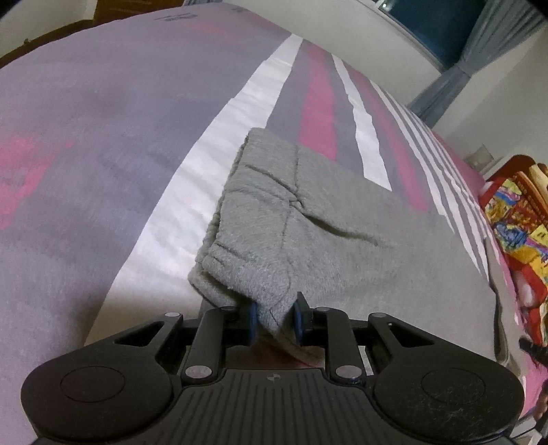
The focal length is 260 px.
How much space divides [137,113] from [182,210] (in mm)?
101

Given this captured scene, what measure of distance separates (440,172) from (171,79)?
0.683 m

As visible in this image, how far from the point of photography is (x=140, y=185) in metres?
0.140

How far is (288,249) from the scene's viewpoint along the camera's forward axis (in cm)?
15.4

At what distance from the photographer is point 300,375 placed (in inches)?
2.40

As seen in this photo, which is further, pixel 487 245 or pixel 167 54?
pixel 487 245

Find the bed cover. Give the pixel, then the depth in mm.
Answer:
[85,171], 123 mm

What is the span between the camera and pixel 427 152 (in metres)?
0.619

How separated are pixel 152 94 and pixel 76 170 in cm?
11.1

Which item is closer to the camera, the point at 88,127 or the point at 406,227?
the point at 88,127

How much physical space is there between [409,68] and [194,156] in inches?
75.69

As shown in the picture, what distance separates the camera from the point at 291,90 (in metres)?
0.332

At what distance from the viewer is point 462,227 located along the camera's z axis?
0.437m

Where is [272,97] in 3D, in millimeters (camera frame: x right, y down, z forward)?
(0, -176, 284)

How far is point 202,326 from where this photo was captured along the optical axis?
0.088 meters

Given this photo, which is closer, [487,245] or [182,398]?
[182,398]

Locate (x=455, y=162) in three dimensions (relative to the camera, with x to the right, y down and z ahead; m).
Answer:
(0.847, -0.351, 0.916)

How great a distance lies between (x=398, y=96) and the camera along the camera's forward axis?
1491 mm
